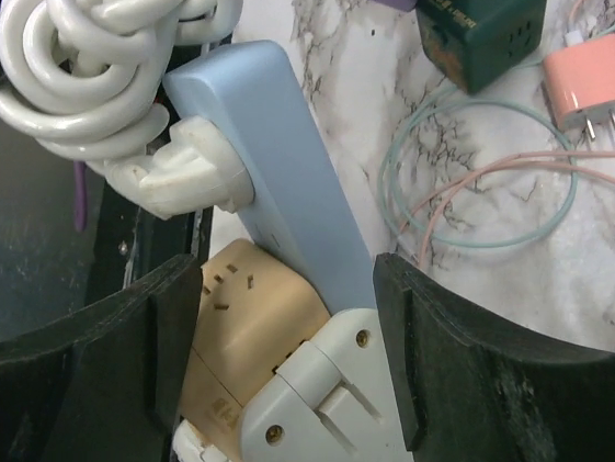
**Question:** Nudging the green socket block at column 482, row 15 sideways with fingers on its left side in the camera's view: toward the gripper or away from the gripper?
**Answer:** away from the gripper

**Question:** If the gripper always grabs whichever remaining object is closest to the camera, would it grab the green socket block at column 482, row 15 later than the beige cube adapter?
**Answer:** yes

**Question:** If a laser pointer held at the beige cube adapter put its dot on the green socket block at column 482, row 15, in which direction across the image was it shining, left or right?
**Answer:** right

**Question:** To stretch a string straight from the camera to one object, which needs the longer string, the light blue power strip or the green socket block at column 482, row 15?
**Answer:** the green socket block

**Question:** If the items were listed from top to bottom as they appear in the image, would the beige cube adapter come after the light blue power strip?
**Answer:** yes

